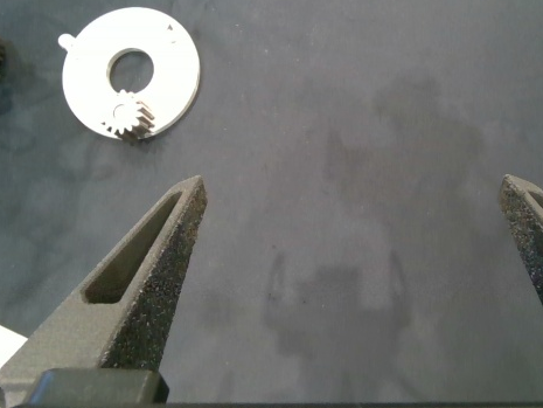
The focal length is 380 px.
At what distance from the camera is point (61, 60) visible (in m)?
0.42

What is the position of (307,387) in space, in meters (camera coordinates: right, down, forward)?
(0.033, 0.164, 0.335)

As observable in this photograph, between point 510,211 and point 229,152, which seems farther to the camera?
point 229,152

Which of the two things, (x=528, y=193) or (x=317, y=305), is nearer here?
(x=528, y=193)

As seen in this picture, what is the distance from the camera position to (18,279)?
1.294 feet

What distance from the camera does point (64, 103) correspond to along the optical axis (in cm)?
41.2

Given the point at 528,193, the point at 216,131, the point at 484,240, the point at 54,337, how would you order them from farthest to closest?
the point at 216,131
the point at 484,240
the point at 528,193
the point at 54,337

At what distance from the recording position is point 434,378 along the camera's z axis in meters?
0.32

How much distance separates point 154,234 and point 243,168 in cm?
27.2

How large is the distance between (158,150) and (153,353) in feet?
1.06

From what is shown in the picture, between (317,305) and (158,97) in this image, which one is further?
(158,97)

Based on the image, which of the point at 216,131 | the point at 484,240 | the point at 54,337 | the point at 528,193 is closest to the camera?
the point at 54,337

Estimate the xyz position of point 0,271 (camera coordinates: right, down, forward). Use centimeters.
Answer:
(-26.0, 6.6, 39.8)

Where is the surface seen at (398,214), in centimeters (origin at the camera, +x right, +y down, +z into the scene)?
(11.9, 1.0, 34.2)

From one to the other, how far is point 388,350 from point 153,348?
0.951 ft

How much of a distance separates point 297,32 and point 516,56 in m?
0.22

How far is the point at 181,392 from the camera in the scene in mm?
352

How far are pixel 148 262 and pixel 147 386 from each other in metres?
0.03

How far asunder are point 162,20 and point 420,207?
31.7 cm

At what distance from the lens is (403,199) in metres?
0.34

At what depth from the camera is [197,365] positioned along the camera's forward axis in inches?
13.93

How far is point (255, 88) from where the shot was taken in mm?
381

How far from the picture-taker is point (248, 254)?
0.36m
